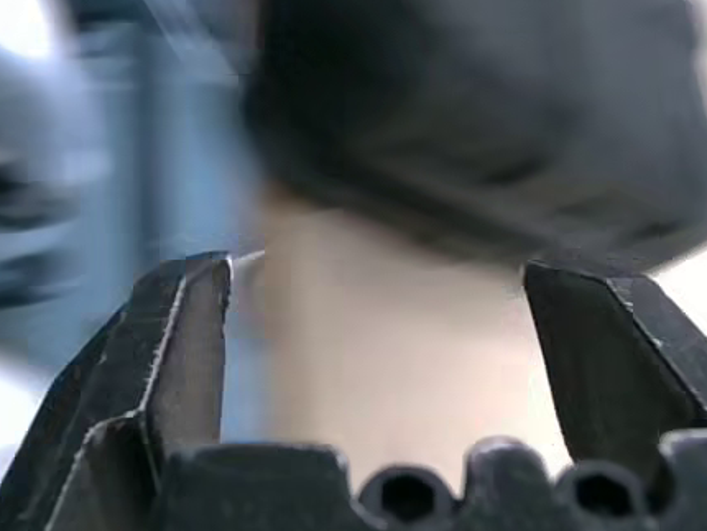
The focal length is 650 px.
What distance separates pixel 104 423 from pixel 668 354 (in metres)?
0.06

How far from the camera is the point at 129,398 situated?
0.205 ft

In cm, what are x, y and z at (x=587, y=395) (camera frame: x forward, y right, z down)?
(8.6, 3.0, 1.7)

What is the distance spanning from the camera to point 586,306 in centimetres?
8.5

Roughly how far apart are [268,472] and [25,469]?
0.073 feet

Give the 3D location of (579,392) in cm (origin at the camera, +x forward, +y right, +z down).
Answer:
(8.8, 3.0, 1.7)

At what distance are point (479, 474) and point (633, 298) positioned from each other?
3.3 centimetres

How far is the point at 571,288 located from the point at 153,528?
0.201 feet

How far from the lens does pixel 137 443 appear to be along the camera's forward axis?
62 millimetres

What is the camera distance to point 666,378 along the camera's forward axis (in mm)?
68

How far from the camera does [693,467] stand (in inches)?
2.28

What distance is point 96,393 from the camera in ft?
0.21

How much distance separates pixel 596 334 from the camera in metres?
0.08

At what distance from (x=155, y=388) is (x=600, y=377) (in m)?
0.05

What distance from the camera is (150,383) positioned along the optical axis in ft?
0.21

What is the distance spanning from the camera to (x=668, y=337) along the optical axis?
0.235 ft

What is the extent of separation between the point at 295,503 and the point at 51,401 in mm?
27

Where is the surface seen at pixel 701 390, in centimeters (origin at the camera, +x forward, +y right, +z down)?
(6.5, 3.4, 1.2)
